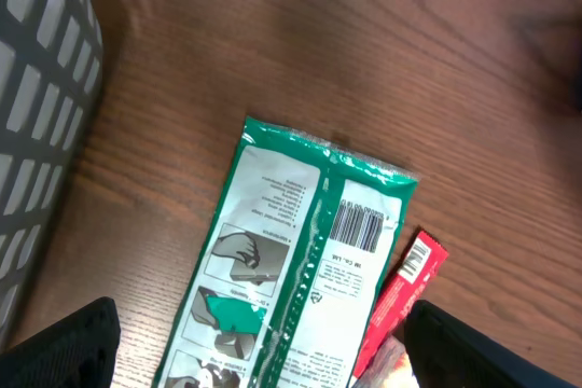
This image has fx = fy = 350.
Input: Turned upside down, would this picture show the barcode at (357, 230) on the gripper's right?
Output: No.
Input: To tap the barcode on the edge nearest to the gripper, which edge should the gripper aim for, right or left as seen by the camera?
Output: Left.
